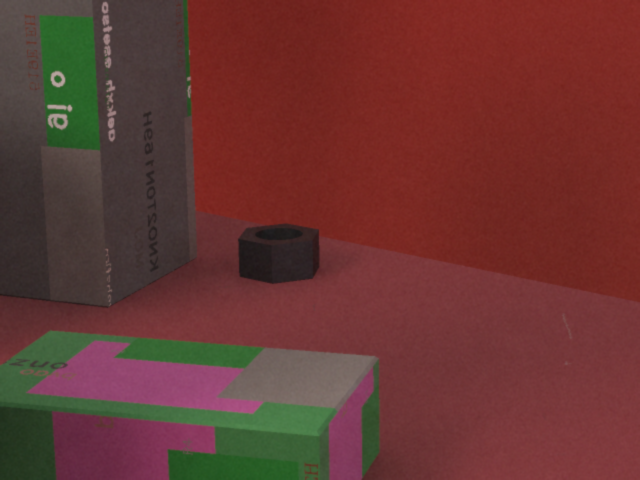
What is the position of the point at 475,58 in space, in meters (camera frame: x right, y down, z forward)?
(0.082, -0.096, 0.845)

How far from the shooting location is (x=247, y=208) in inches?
38.66

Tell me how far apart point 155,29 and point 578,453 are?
21.7 centimetres

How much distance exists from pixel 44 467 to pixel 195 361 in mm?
46

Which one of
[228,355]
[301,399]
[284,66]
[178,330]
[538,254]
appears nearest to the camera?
[301,399]

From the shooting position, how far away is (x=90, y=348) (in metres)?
0.40

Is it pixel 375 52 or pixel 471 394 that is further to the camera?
pixel 375 52

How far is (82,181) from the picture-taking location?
508mm

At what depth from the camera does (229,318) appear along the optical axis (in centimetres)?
50.4

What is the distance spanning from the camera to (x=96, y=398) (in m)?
0.36

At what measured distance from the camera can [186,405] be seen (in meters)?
0.36

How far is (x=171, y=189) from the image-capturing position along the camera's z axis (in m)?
0.55

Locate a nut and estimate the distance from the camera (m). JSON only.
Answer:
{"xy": [279, 253], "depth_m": 0.538}

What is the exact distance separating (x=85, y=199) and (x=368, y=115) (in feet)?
1.34

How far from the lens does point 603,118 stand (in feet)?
2.63

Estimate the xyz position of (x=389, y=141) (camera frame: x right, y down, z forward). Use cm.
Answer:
(3.9, -5.5, 89.6)

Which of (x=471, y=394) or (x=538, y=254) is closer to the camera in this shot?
(x=471, y=394)

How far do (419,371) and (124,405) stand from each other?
0.12 metres
